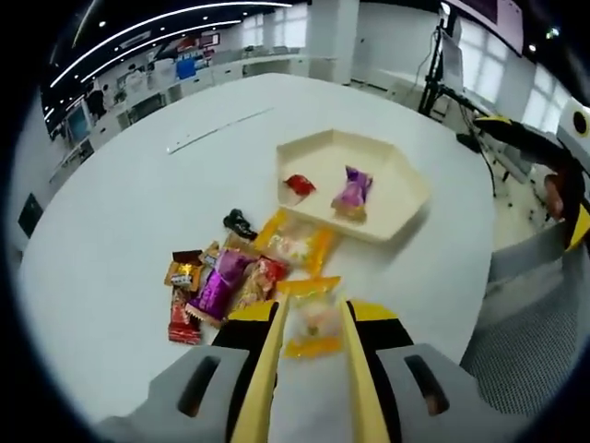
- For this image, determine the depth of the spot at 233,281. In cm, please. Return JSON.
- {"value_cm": 15.6}
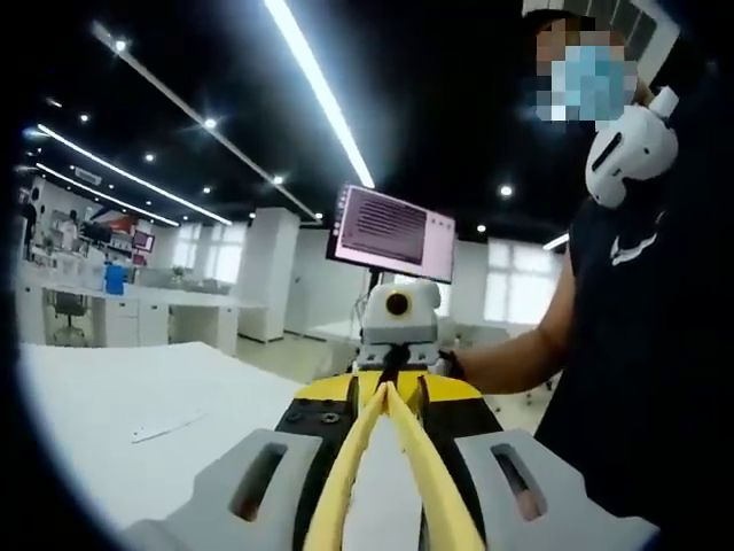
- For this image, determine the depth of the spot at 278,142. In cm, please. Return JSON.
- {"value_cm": 264.7}
